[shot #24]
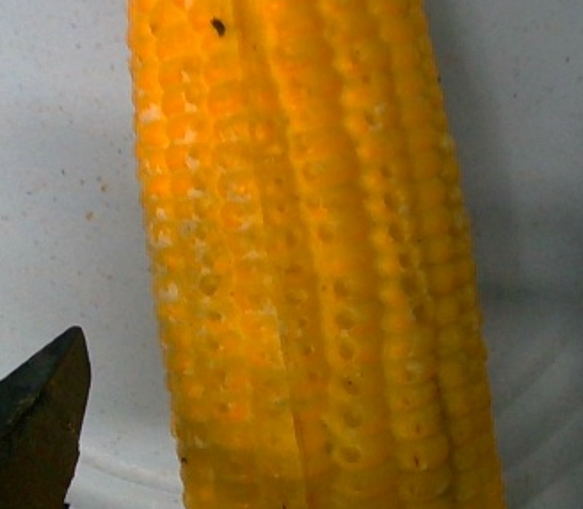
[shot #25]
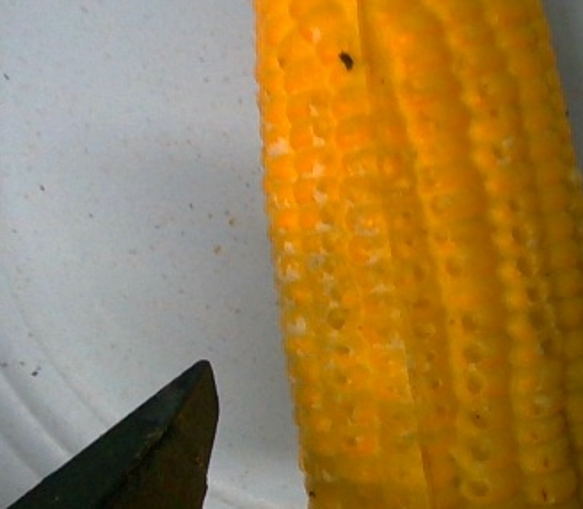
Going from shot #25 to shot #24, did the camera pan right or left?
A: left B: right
B

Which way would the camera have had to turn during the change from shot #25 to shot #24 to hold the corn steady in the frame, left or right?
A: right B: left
B

